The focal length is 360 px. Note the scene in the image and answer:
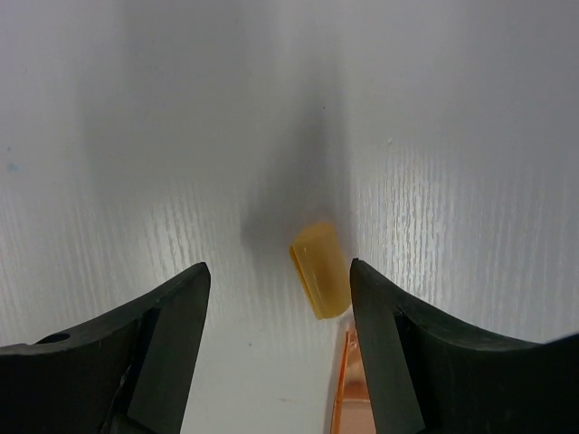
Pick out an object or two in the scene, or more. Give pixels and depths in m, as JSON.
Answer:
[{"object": "small yellow-orange cap", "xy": [321, 280], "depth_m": 0.157}]

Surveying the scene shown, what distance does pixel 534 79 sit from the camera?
0.144 m

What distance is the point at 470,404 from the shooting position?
5.5cm

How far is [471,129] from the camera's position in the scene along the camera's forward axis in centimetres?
15.1

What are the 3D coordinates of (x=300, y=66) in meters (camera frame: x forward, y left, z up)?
(0.150, -0.004, 0.064)

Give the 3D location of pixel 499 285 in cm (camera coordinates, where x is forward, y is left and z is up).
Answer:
(16.8, -9.9, -3.1)

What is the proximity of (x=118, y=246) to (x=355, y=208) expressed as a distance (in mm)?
119

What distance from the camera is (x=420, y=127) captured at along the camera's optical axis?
152 millimetres

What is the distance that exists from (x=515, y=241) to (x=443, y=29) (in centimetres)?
9.8

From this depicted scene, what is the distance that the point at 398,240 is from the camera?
166 mm

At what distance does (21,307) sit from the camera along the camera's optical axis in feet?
0.633

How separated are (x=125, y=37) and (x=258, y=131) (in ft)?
0.228

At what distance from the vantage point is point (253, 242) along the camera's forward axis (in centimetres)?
17.2

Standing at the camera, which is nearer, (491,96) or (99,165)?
(491,96)

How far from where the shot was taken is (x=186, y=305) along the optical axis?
0.115 metres

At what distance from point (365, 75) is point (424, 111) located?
0.030 meters

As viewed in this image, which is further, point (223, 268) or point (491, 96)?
point (223, 268)

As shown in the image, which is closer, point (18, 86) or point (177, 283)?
point (177, 283)
